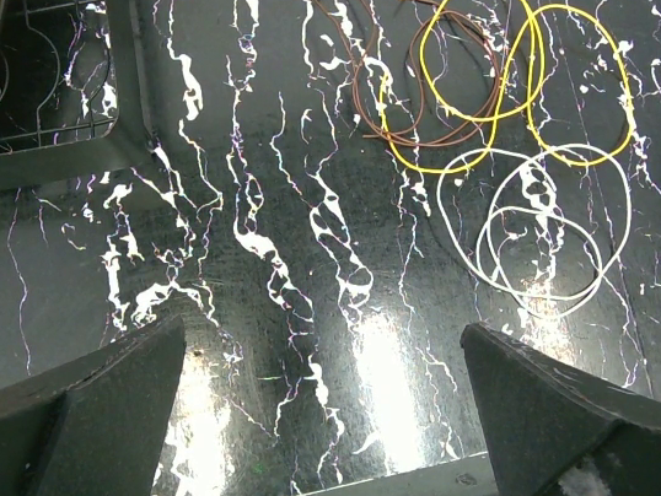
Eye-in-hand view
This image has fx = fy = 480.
From the lens, the spot at pixel <456, 297> is about 34.7 centimeters away.
The camera sees the spot at pixel <625, 28> at a depth of 40.4 centimeters.
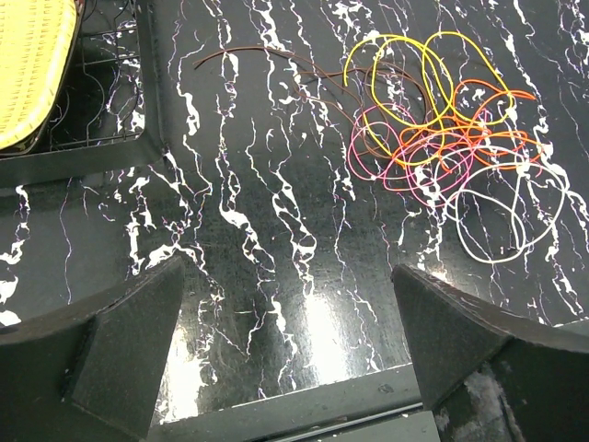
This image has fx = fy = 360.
From the lens, the spot at pixel <418, 423> is about 33.3 centimeters away.
The camera sees the spot at pixel <571, 302> at a depth of 38.9 centimeters.
